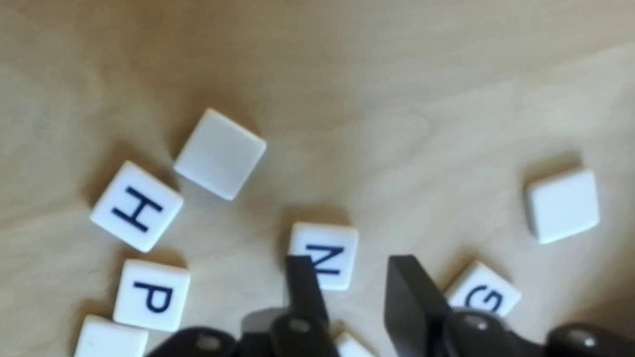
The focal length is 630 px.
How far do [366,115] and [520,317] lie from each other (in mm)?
85

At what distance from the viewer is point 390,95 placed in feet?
0.57

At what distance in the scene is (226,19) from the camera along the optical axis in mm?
158

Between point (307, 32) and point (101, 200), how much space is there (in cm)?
6.8

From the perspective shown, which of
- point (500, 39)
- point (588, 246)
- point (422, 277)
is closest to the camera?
point (422, 277)

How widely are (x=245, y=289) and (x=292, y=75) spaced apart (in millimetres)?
63

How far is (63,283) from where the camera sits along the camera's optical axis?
0.17 metres

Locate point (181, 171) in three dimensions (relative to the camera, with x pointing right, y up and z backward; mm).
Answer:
(-36, 2, -162)

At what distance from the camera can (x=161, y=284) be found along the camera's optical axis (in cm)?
17.1

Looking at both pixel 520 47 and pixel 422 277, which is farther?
pixel 520 47

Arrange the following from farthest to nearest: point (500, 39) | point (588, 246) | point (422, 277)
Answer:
point (588, 246) → point (500, 39) → point (422, 277)

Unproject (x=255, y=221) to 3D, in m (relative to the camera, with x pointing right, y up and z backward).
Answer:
(-0.018, -0.012, -0.175)

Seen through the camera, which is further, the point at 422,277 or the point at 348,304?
the point at 348,304

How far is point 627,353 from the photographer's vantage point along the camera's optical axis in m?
0.12

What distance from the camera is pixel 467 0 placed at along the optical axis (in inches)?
6.72

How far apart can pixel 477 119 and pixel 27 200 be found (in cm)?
12.4

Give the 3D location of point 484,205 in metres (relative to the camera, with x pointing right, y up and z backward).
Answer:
(0.048, -0.008, -0.190)

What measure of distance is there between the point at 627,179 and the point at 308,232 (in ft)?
0.32

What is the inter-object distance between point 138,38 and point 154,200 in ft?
0.14

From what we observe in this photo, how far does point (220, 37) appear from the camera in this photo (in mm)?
159

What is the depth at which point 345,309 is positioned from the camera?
190mm

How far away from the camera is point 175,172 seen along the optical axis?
16.6cm

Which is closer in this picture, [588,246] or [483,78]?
[483,78]
